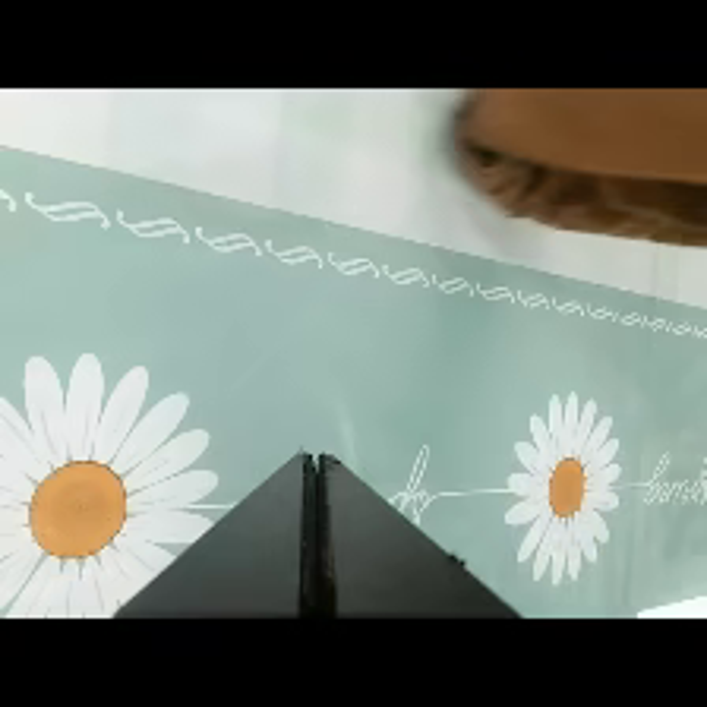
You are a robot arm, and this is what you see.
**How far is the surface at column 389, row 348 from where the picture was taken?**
Roughly 38.3 centimetres from the viewpoint.

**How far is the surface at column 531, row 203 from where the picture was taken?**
Roughly 41.3 centimetres from the viewpoint.

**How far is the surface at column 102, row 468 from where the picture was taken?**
Roughly 29.6 centimetres from the viewpoint.

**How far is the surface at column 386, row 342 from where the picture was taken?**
Roughly 38.1 centimetres from the viewpoint.

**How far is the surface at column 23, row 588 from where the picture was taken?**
Roughly 28.0 centimetres from the viewpoint.

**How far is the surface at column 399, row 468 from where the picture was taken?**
Roughly 39.2 centimetres from the viewpoint.

